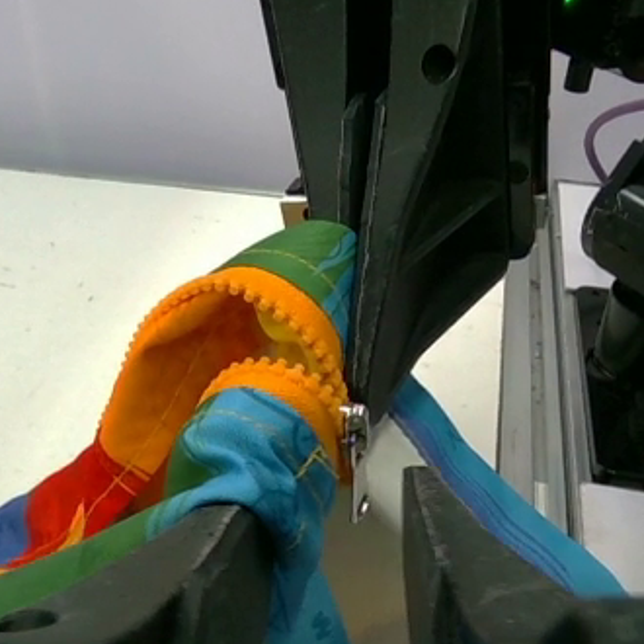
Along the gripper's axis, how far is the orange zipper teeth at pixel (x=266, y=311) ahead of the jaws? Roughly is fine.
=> 0.03 m in the pointing direction.
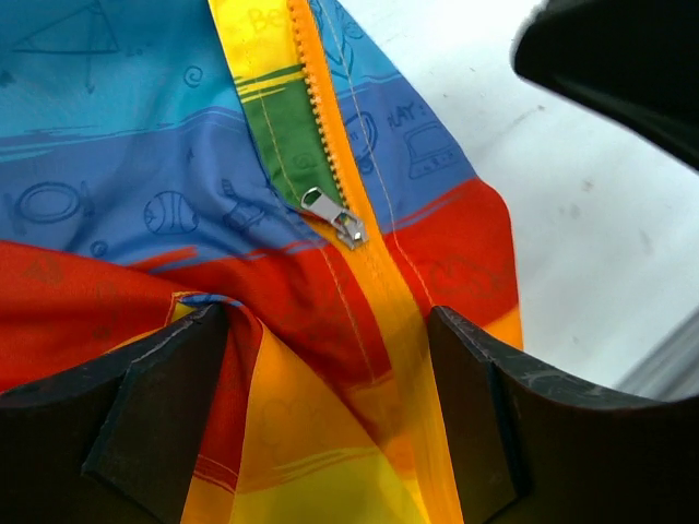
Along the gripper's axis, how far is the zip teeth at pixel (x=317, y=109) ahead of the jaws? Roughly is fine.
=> 0.05 m in the pointing direction.
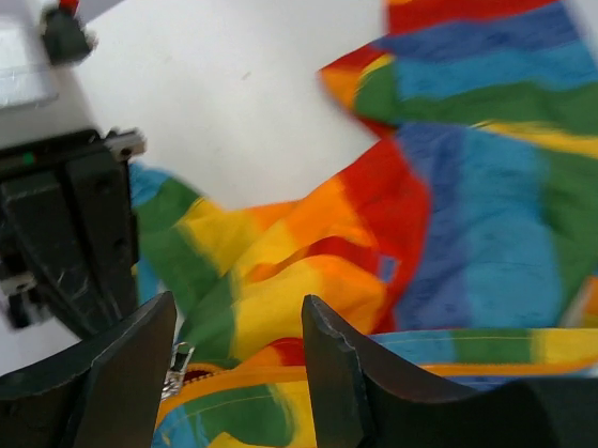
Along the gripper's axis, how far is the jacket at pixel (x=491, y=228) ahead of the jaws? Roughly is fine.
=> 0.14 m in the pointing direction.
